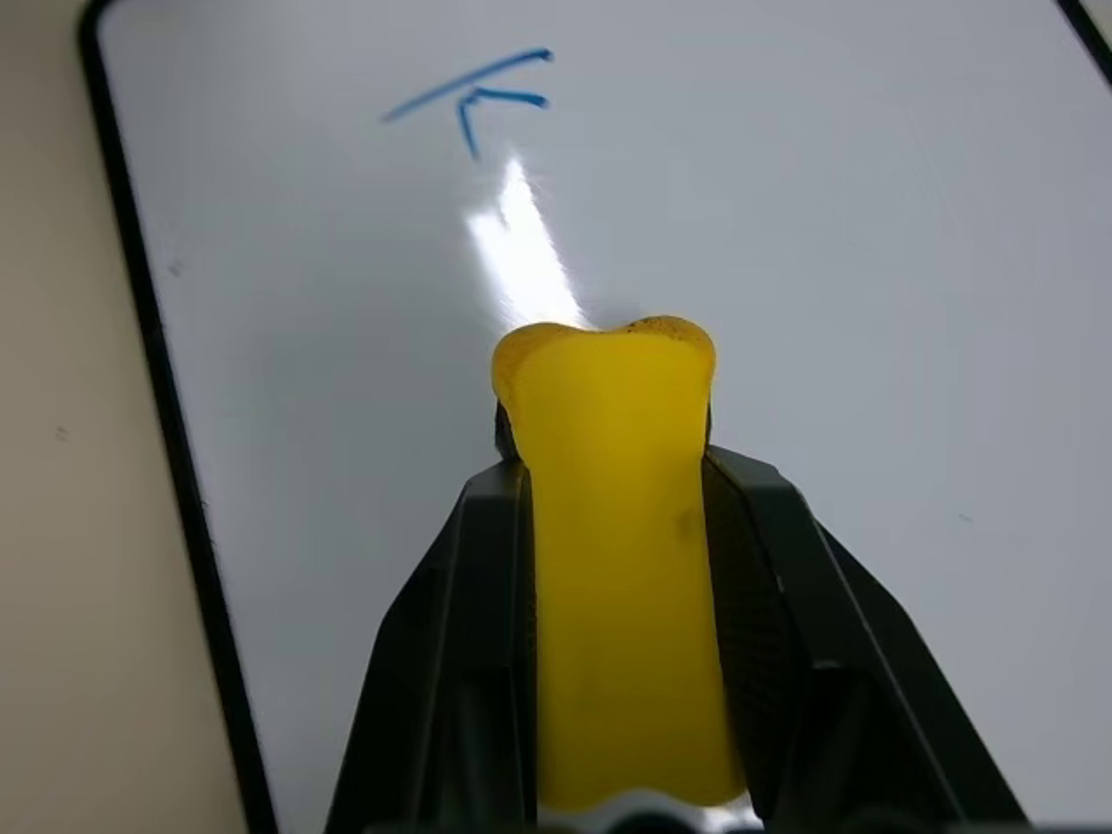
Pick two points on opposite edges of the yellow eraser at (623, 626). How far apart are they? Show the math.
Actual size ≈ 5.8 cm
Edge pixels: (602, 333), (635, 790)
Apparent size = √((635 − 602)² + (790 − 333)²) = 458 px
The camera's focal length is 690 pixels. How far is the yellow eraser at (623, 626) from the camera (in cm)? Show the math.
Depth = focal length × actual size / apparent size = 690 × 5.8 / 458 = 8.7 cm
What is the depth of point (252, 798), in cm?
13.2
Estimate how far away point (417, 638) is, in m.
0.064
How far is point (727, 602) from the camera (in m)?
0.081
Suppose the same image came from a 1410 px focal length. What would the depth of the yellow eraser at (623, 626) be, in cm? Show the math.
Depth = focal length × actual size / apparent size = 1410 × 5.8 / 458 = 17.9 cm
